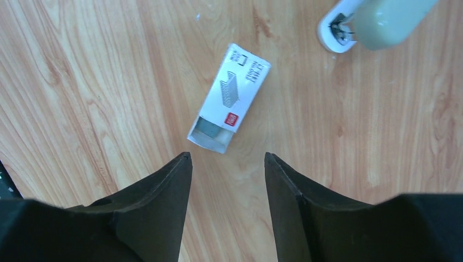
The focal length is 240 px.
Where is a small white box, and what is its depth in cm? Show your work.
Pixel: (243, 70)
Opposite edges: (204, 147), (251, 53)
Span in pixels = √((251 − 204)² + (147 − 53)²) = 105 px
Actual span ≈ 7.3 cm
Depth = focal length × actual span / span in pixels = 240 × 7.3 / 105 = 16.7 cm
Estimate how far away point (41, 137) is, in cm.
16.7
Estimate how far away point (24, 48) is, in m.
0.15
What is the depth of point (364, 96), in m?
0.20
